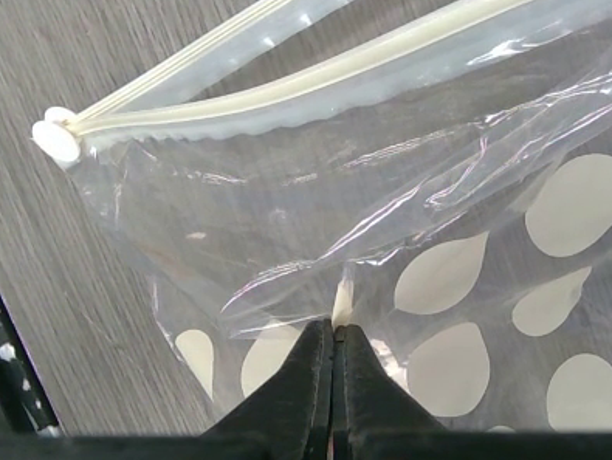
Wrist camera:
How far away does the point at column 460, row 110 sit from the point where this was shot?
7.9in
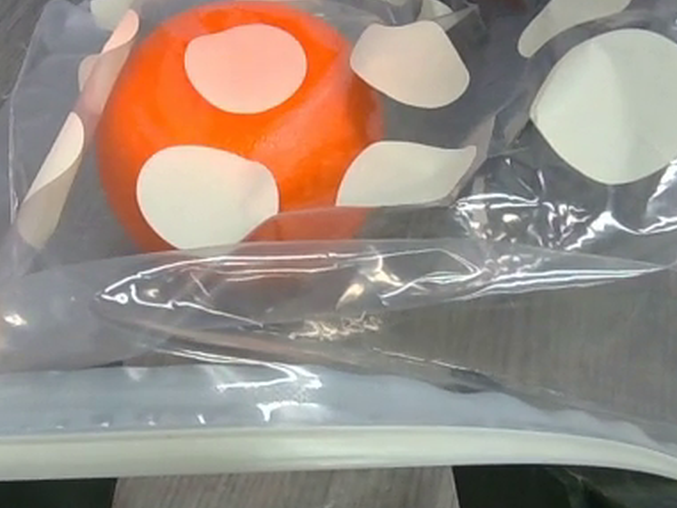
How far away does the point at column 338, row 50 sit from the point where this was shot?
6.8in
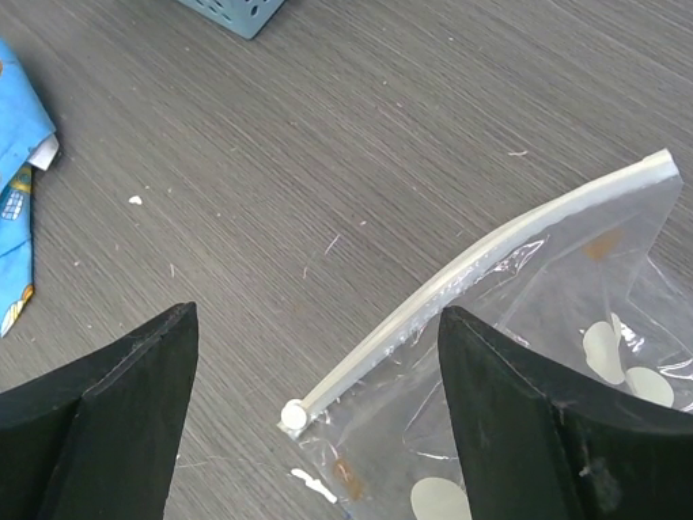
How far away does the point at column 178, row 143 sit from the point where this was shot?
15.6in
